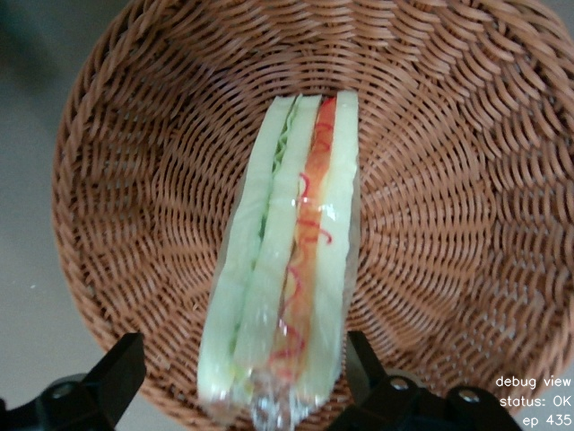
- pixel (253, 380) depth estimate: 11.7 cm
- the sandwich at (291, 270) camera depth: 13.2 cm
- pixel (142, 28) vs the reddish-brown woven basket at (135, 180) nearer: Pixel (142, 28)
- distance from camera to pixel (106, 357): 12.2 cm
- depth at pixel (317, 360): 12.0 cm
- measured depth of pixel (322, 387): 11.8 cm
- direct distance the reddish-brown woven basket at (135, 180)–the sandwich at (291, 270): 14.2 cm
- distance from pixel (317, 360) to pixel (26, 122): 26.2 cm
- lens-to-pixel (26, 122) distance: 24.7 cm
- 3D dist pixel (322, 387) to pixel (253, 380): 2.4 cm
